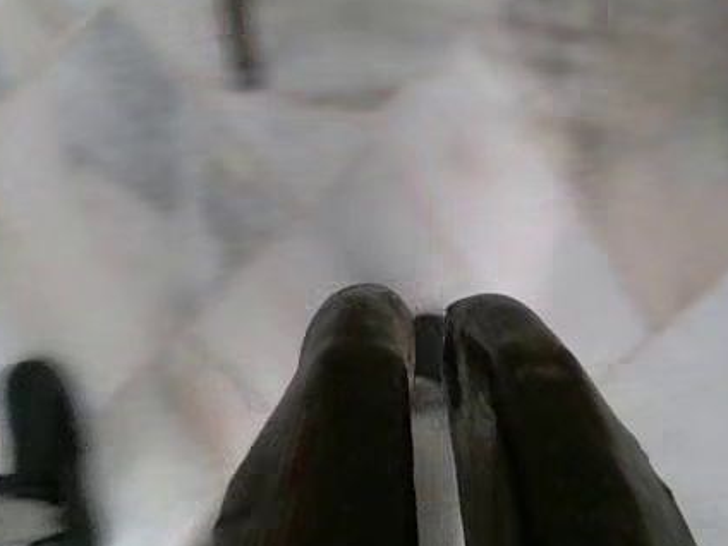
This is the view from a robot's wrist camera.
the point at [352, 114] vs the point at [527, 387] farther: point at [352, 114]
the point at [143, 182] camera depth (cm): 64.1
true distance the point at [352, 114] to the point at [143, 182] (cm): 20.2
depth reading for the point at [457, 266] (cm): 61.8
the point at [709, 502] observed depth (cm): 60.3
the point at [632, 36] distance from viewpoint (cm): 59.7
